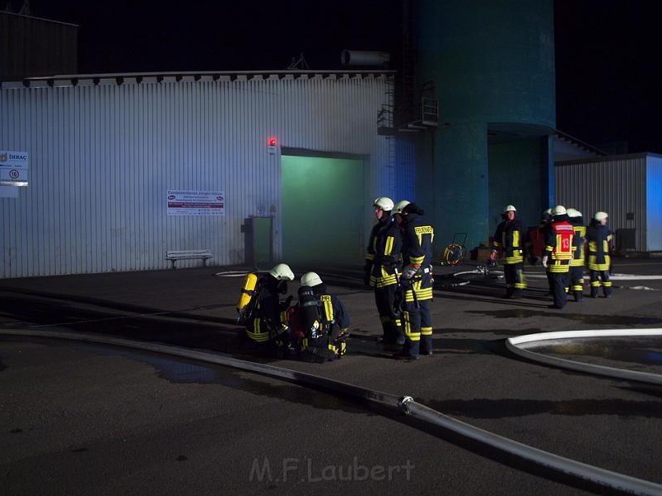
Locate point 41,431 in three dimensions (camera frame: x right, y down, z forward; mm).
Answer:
(-2303, 1461, 4574)

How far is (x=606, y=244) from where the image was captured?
38.7ft

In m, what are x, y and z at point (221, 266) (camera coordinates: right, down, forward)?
(-4.37, 0.72, 22.78)

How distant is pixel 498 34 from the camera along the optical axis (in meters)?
24.6

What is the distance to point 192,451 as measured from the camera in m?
4.11

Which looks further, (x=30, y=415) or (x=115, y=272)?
(x=115, y=272)

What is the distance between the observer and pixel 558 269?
1040cm

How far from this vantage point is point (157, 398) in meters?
5.43

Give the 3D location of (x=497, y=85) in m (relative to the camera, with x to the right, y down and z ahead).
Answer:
(7.20, -7.01, 24.67)

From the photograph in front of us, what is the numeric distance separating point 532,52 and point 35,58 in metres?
19.8

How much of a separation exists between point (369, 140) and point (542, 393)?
2220 cm

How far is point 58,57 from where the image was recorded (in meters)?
20.4

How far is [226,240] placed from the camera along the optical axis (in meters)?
22.9

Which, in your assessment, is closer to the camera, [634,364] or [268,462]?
[268,462]

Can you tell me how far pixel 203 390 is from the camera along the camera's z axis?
571 centimetres

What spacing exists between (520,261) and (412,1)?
1920 centimetres

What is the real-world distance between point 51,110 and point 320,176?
14.9 m

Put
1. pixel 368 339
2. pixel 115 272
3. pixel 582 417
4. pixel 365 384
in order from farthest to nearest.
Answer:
1. pixel 115 272
2. pixel 368 339
3. pixel 365 384
4. pixel 582 417

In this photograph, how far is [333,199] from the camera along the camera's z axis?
98.8 feet

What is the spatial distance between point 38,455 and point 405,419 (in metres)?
2.76

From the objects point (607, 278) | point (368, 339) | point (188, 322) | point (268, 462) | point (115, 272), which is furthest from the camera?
point (115, 272)

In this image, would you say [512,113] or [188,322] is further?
[512,113]

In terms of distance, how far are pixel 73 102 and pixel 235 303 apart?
459 inches
